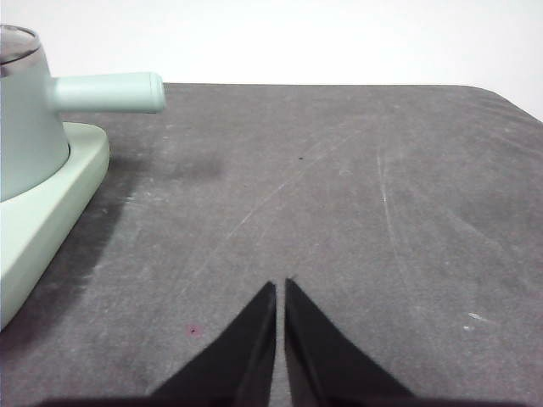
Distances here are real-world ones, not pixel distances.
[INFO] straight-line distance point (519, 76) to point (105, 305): 77.5cm
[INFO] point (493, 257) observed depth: 32.3cm
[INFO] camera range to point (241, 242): 32.6cm
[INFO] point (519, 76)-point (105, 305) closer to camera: point (105, 305)
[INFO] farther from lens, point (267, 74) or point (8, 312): point (267, 74)
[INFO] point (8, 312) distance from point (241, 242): 16.5cm
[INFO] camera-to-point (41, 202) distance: 26.9cm
